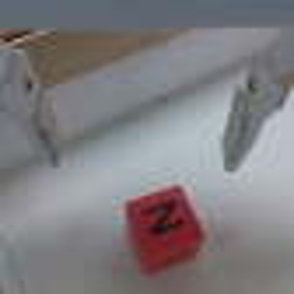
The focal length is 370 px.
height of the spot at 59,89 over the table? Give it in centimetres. 5.8 cm
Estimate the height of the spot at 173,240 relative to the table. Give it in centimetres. 3.4 cm
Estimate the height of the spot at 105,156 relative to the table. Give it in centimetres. 0.0 cm
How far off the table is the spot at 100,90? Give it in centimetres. 4.0 cm
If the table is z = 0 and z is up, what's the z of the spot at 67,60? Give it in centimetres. 8.5 cm
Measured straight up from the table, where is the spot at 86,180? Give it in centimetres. 0.0 cm
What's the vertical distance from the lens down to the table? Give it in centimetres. 23.1 cm
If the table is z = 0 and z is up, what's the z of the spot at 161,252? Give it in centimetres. 3.3 cm
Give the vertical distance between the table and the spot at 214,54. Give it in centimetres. 2.4 cm
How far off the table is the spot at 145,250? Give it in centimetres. 3.3 cm
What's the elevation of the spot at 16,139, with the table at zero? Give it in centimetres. 2.8 cm
